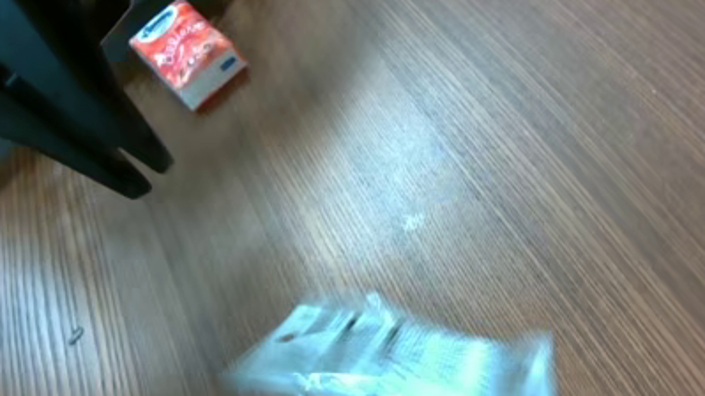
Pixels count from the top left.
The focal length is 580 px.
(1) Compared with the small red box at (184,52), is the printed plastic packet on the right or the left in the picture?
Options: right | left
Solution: right
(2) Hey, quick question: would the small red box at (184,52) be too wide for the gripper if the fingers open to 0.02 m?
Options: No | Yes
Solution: Yes
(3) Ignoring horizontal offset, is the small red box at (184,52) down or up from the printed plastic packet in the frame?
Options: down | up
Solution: up
